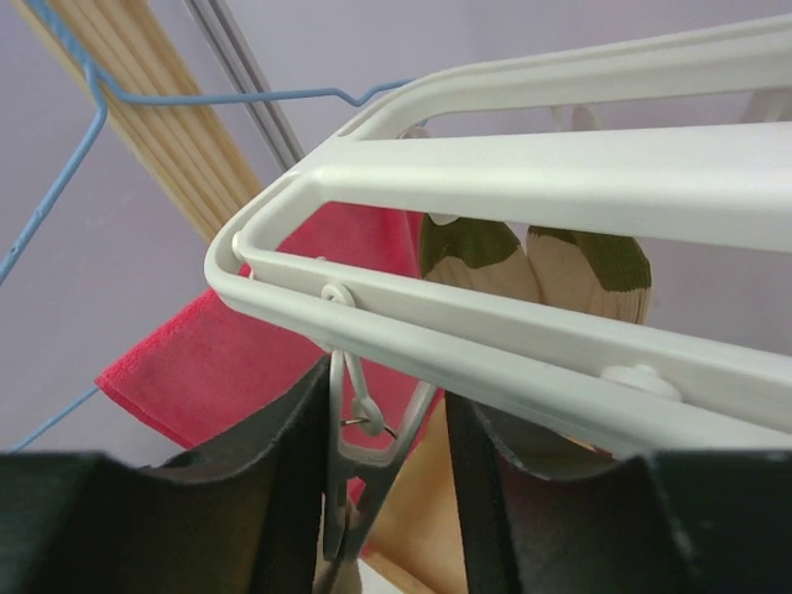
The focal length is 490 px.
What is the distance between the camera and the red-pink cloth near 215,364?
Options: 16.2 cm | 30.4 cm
30.4 cm
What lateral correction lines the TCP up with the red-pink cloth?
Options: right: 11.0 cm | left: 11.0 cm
left: 11.0 cm
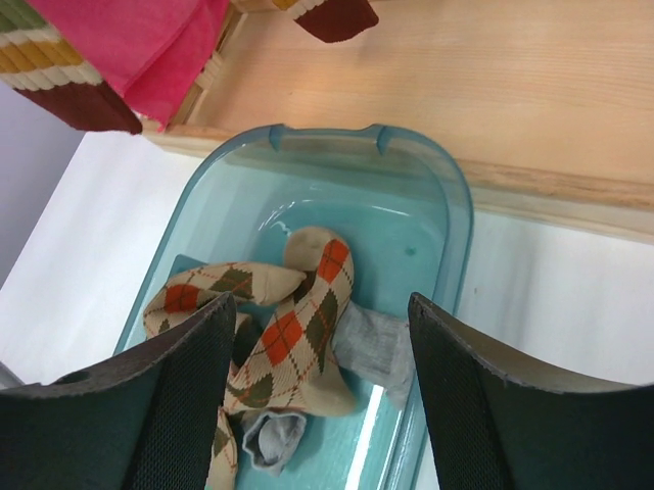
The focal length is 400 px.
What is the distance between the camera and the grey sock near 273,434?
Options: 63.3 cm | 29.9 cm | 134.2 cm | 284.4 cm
29.9 cm
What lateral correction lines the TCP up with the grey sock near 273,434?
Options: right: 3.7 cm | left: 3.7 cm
left: 3.7 cm
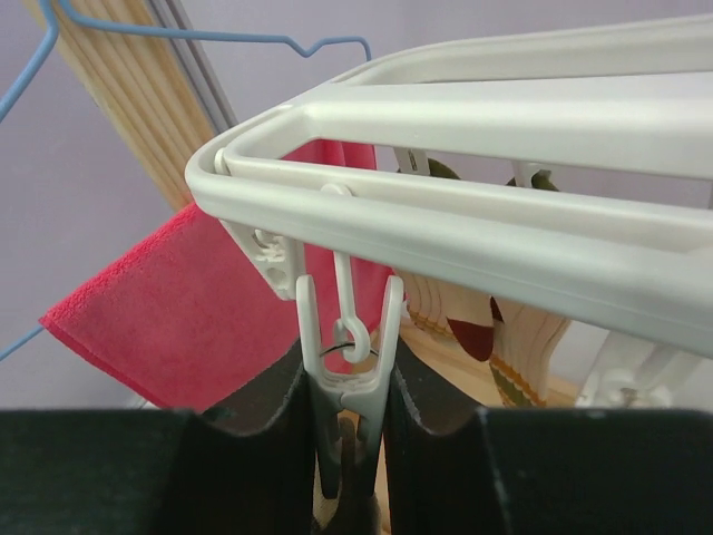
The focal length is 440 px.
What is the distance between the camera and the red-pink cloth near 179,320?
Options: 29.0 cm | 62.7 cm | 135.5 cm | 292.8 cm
29.0 cm
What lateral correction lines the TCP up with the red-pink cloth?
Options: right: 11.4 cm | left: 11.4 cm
left: 11.4 cm
